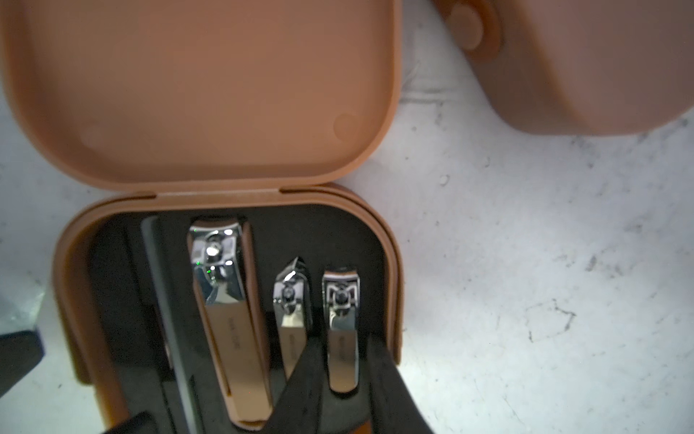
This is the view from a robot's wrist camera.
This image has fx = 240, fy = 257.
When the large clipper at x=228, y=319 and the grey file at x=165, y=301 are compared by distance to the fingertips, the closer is the large clipper.
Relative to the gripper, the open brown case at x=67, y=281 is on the left.
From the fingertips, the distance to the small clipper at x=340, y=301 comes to 2.4 cm.
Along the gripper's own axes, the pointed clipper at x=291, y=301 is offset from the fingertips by 1.8 cm to the left, 2.5 cm up and 0.0 cm back.
